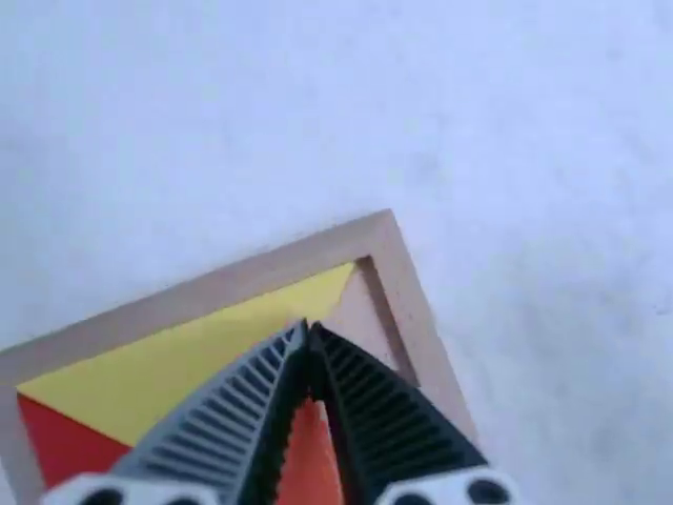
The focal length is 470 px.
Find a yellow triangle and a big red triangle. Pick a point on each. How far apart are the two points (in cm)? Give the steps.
Yellow triangle: pixel (118, 391), depth ≈ 12.7 cm
Big red triangle: pixel (68, 449), depth ≈ 12.7 cm
Offset in the image plane ≈ 2.0 cm
Depth offset = 12.7 - 12.7 = 0.0 cm
Distance = √(offset in the image plane² + depth offset²) = √(2.0² + 0.0²) = 2.0 cm
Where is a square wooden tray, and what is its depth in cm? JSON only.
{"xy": [382, 312], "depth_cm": 12.9}
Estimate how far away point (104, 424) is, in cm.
12.7
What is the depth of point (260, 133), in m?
0.132
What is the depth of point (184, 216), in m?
0.133
